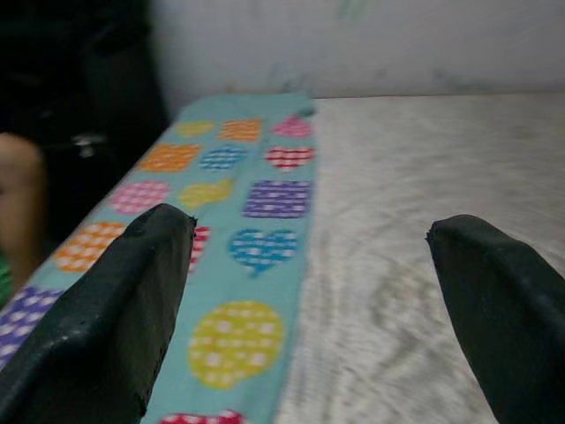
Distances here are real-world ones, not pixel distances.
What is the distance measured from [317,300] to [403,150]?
20.03 inches

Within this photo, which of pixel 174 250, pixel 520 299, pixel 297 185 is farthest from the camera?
pixel 297 185

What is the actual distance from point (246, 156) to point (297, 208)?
0.839ft

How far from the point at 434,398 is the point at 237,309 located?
27.9 centimetres

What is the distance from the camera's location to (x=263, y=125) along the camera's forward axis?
3.405 ft

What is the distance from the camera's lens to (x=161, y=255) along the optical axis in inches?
2.96

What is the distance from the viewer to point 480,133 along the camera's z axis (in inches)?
36.29

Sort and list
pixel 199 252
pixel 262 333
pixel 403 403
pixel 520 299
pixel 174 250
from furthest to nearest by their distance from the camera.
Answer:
1. pixel 199 252
2. pixel 262 333
3. pixel 403 403
4. pixel 174 250
5. pixel 520 299

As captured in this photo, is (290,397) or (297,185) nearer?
(290,397)

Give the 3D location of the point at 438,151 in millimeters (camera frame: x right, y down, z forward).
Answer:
(375, -139, 867)

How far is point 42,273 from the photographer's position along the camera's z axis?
63.1 cm

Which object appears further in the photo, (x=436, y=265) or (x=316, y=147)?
(x=316, y=147)

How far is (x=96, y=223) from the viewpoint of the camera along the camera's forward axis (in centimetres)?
73.7

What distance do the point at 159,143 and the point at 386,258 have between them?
27.91 inches

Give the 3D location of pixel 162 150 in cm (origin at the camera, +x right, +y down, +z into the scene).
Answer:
(-32.4, -15.7, 96.9)

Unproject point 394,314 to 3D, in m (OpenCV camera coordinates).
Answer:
(0.156, 0.149, 0.505)

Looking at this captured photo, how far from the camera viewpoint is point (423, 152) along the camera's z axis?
869 millimetres

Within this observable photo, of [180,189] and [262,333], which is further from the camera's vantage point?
[180,189]

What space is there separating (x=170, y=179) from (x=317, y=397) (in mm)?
601

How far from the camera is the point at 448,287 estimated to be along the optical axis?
96mm

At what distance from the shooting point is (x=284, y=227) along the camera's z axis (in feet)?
2.23

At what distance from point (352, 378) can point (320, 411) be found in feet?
0.18

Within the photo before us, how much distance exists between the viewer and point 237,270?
599 millimetres
